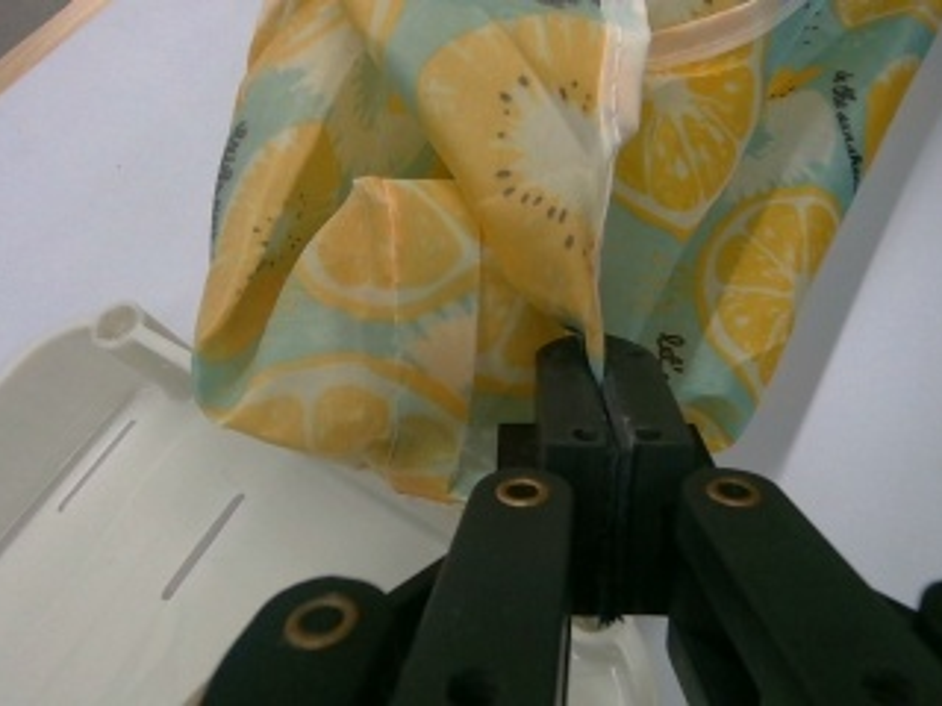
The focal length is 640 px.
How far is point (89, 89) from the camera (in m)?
0.322
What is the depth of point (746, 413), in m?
0.133
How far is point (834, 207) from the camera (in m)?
0.148
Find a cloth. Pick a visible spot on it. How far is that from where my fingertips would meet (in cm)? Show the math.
Where the fingertips would meet: pixel (579, 395), depth ≈ 11.4 cm
Cloth: pixel (525, 169), depth ≈ 9.1 cm
Forward = object depth − fingertip depth = 9.1 − 11.4 = -2.3 cm
Right of the fingertips ≈ -0.9 cm
Down from the fingertips ≈ -3.4 cm
Total distance = √(forward² + right² + down²) = √((-2.3)² + (-0.9)² + (-3.4)²) = 4.2 cm
